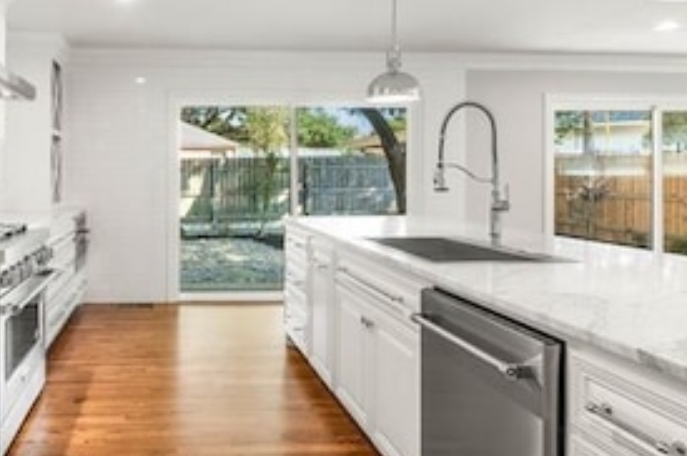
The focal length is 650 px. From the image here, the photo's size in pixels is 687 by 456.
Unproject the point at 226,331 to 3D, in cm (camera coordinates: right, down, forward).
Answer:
(-94, 79, 502)

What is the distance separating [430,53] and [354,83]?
0.87 m

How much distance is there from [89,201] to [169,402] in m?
2.97

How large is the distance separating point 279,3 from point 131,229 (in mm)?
2682

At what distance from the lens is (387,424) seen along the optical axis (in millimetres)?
2759

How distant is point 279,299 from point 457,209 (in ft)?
6.76

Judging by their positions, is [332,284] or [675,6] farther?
[675,6]

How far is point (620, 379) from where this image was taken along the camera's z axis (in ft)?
4.82

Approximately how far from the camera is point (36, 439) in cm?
282

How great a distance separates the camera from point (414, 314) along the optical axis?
2.37m

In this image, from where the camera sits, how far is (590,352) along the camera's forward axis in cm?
156

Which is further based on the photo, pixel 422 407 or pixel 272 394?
pixel 272 394

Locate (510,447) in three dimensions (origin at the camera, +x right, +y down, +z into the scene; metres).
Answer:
(0.37, 0.53, 1.79)

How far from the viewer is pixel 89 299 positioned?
578 cm

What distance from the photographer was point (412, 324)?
2453 millimetres

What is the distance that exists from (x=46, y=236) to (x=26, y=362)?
75 cm

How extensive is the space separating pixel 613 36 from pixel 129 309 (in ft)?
16.0

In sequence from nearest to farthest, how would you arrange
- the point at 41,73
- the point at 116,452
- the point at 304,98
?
the point at 116,452 < the point at 41,73 < the point at 304,98

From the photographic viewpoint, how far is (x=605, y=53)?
7215 mm

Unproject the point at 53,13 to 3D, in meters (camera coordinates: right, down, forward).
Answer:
(-2.09, -1.55, 4.22)

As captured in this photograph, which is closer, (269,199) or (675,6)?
(675,6)

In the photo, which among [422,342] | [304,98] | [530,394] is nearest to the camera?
[530,394]

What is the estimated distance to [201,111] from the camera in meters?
6.13
